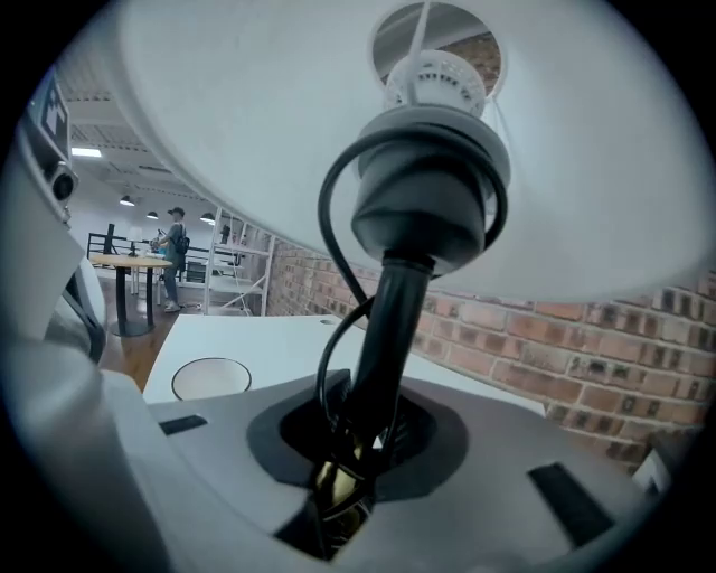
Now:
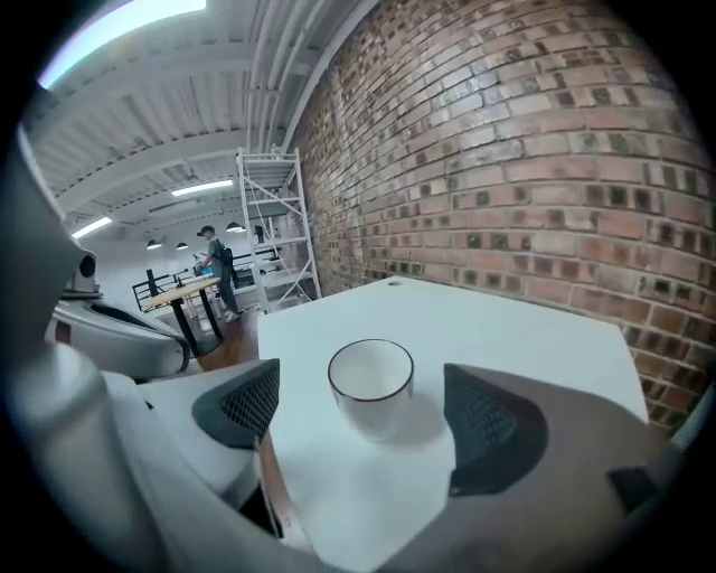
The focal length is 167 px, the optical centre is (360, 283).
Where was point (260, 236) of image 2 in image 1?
[224, 237]
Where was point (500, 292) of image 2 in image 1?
[422, 353]
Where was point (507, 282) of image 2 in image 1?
[430, 345]
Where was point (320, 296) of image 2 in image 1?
[263, 314]
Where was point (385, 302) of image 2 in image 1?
[305, 337]
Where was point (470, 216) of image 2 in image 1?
hidden
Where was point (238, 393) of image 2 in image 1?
on the gripper
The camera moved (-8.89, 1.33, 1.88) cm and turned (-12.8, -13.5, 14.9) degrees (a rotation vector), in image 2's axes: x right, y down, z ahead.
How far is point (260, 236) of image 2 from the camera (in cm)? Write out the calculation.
Same point in image 1: (224, 237)
Lens distortion: too large to triangulate
Depth ~ 157.8 cm
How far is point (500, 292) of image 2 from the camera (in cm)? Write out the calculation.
Same point in image 1: (422, 353)
Lens distortion: too large to triangulate
Depth ~ 41.4 cm
